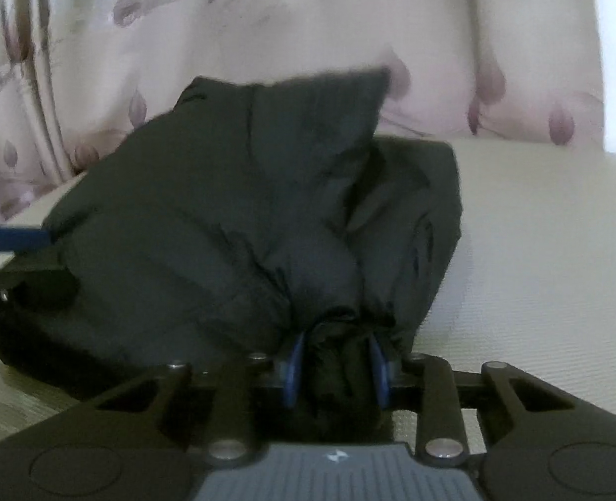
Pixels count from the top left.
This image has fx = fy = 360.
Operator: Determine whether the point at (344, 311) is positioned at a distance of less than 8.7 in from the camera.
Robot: Yes.
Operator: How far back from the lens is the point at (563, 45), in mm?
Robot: Roughly 426 mm from the viewpoint.
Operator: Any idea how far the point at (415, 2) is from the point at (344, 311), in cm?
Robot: 55.7 cm
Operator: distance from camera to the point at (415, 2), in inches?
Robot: Roughly 18.7 in.
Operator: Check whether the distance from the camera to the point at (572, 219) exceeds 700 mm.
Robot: No.
